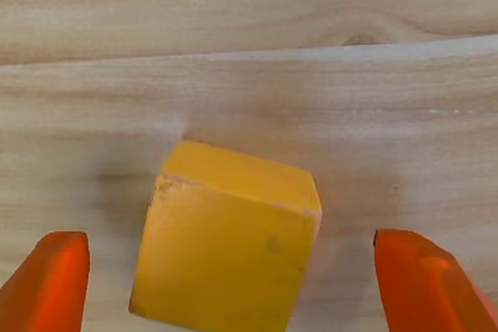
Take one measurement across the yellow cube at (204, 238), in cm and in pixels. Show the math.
Physical size ~ 3.9 cm
Edge pixels: (145, 223), (306, 265)
Size in pixels = sqrt((306 - 145)**2 + (265 - 223)**2) = 166 px
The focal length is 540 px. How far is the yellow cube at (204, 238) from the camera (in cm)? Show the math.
Depth = focal length * physical size / size in pixels = 540 * 3.9 / 166 = 12.7 cm
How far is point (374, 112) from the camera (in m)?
0.15
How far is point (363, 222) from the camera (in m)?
0.16
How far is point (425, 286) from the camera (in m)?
0.12
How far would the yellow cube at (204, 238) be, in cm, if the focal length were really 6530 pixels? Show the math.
Depth = focal length * physical size / size in pixels = 6530 * 3.9 / 166 = 153.4 cm
